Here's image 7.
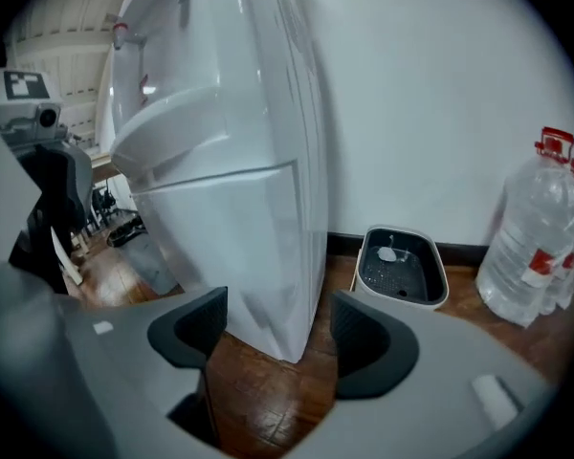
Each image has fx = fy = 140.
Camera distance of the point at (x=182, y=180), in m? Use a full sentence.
The point at (x=182, y=180) has a depth from the camera of 0.097 m.
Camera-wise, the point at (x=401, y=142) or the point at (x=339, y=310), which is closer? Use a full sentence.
Between the point at (x=401, y=142) and the point at (x=339, y=310), the lens is nearest to the point at (x=339, y=310).
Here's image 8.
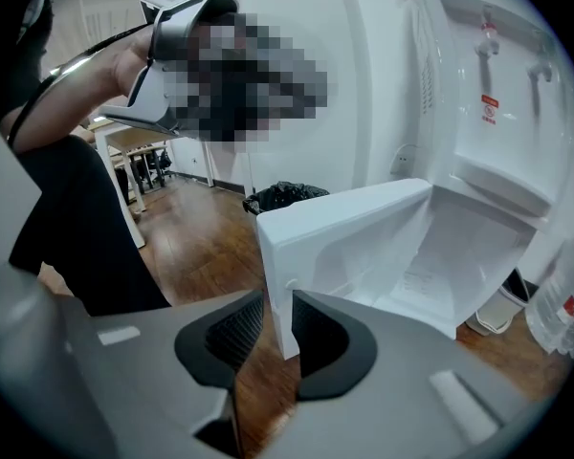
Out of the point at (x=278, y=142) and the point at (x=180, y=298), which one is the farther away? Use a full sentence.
Between the point at (x=278, y=142) and the point at (x=180, y=298), the more distant from the lens is the point at (x=278, y=142).
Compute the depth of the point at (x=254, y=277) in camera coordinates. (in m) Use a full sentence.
The point at (x=254, y=277) lies at roughly 0.512 m from the camera.
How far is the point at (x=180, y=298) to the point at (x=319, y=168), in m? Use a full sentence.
Going straight from the point at (x=180, y=298) to the point at (x=319, y=168) covers 0.680 m.
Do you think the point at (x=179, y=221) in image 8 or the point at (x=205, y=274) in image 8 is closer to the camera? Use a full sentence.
Checking the point at (x=179, y=221) in image 8 against the point at (x=205, y=274) in image 8, the one with less depth is the point at (x=205, y=274) in image 8.
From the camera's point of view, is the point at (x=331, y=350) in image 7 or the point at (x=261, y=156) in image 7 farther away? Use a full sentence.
Between the point at (x=261, y=156) in image 7 and the point at (x=331, y=350) in image 7, the more distant from the lens is the point at (x=331, y=350) in image 7.
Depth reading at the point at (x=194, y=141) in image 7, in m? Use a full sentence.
The camera depth at the point at (x=194, y=141) in image 7 is 0.074 m.
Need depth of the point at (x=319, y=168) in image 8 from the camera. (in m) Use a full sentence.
Looking through the camera, the point at (x=319, y=168) in image 8 is about 0.469 m away.
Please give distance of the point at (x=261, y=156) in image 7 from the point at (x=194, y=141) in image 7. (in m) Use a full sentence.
In the real scene, the point at (x=261, y=156) in image 7 and the point at (x=194, y=141) in image 7 are separated by 0.050 m, point to point.
